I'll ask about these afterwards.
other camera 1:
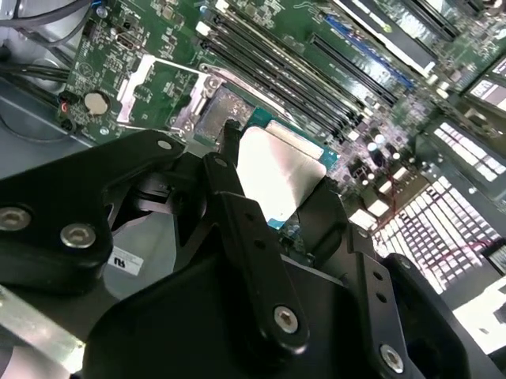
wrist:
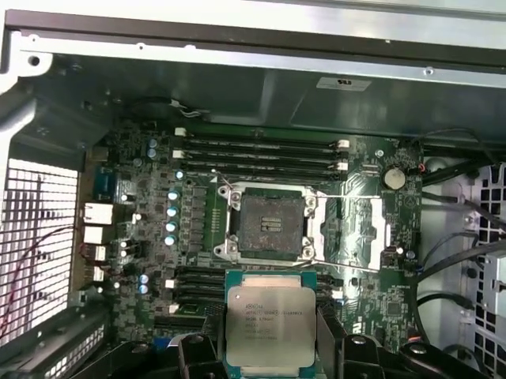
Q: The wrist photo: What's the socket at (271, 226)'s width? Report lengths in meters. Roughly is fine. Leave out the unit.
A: 0.09
